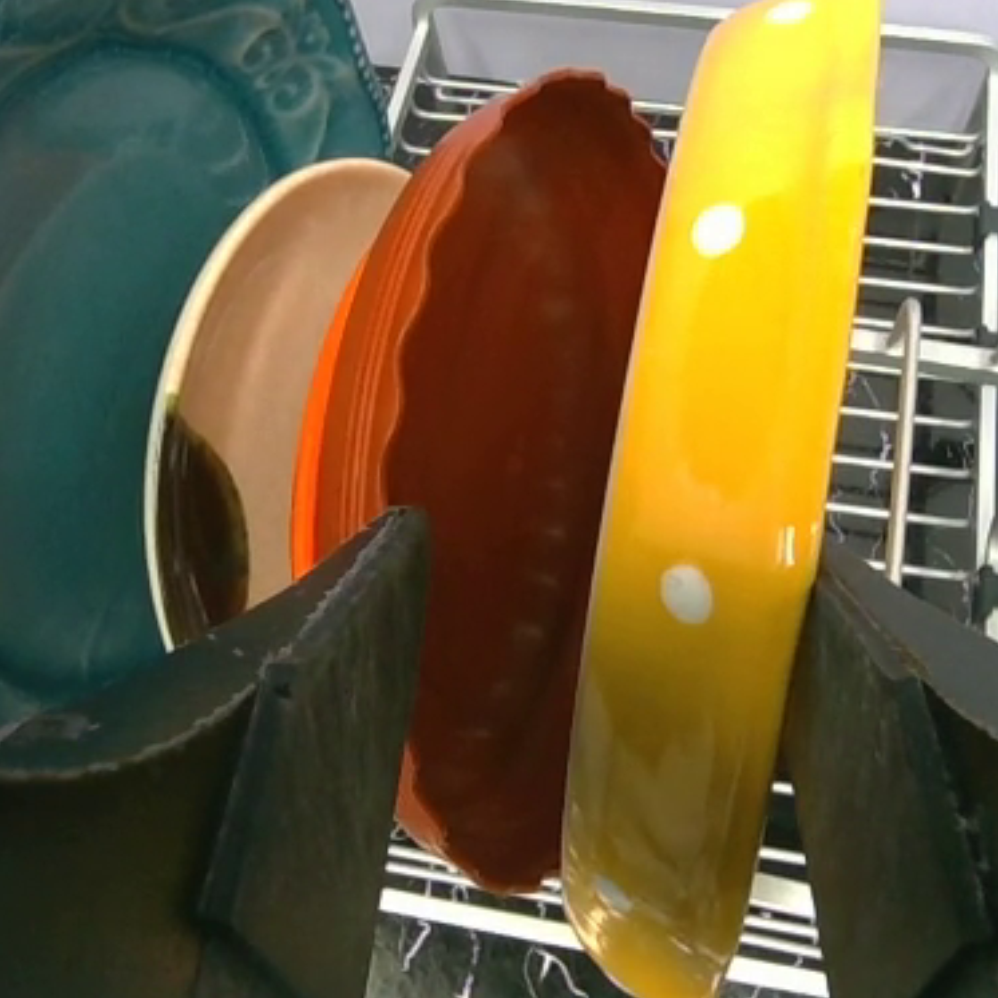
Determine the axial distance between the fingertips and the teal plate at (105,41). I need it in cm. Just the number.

8.9

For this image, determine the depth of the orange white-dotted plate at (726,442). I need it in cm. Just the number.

12.0

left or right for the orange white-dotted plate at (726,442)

right

